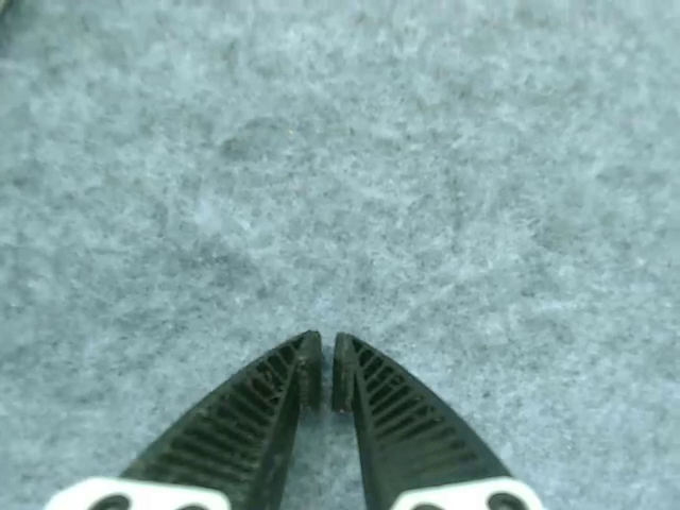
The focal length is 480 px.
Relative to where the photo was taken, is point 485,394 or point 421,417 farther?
point 485,394

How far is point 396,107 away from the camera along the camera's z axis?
12.1cm

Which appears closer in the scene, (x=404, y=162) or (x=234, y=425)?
(x=234, y=425)

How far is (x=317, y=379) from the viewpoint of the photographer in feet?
0.364

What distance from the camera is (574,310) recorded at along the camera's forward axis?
124 mm

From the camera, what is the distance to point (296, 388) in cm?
10.5

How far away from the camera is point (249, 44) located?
118mm

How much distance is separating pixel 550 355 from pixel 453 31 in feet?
0.284

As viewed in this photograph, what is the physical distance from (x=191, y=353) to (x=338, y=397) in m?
0.038

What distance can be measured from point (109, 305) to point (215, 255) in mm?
27

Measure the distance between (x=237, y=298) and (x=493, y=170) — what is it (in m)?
0.072

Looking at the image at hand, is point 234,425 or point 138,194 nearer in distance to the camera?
point 234,425

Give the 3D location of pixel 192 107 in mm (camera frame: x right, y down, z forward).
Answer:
(-39, -36, 117)

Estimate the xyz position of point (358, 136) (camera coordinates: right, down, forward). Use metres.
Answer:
(0.002, -0.030, 0.120)

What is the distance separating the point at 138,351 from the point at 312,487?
54 millimetres

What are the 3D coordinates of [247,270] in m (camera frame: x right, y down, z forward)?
(-0.026, 0.004, 0.118)

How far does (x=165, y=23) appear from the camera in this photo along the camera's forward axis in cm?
11.7

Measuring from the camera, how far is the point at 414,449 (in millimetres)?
86

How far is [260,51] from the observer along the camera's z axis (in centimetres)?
11.8

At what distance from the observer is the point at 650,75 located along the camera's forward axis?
12.6 cm
